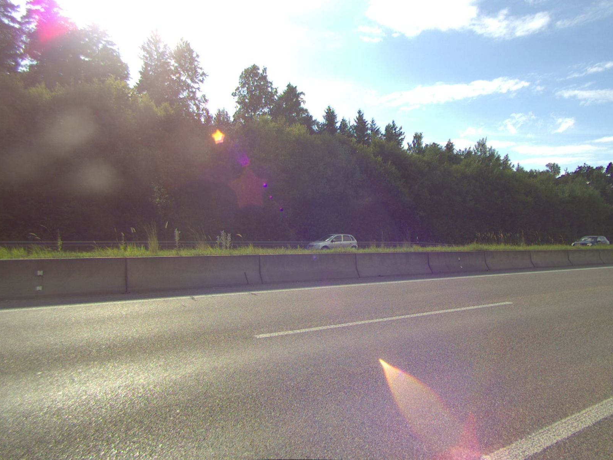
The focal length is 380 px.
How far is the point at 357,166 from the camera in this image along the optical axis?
41266 mm

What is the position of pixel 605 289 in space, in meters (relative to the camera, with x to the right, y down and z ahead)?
(8.29, 1.59, 10.63)

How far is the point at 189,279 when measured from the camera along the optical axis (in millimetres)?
9620

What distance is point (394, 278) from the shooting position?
11.8 m

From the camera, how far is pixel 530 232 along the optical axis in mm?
58726

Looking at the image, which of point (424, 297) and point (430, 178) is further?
point (430, 178)

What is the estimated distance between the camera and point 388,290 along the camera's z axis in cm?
938

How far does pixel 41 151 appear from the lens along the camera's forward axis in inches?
1004

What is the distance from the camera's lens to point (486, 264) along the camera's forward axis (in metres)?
16.3

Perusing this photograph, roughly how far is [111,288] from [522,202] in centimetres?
5799

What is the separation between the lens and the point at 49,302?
23.4 ft

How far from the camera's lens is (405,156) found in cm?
4524

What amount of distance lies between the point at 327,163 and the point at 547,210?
133ft

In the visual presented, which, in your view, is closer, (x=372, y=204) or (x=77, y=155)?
(x=77, y=155)

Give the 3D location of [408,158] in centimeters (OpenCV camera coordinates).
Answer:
(1185, -807, 4435)

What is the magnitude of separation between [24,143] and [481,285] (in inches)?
1097

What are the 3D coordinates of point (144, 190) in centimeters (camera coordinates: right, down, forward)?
(-1360, -315, 3133)

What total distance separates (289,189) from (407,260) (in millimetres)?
22639

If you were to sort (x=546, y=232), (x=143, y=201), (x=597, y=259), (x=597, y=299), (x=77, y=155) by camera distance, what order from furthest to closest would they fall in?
(x=546, y=232) → (x=143, y=201) → (x=77, y=155) → (x=597, y=259) → (x=597, y=299)

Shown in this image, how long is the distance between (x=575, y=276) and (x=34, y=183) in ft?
106

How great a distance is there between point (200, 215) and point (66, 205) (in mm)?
9766

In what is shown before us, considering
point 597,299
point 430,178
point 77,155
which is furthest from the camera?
point 430,178

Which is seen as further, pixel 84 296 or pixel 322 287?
pixel 322 287
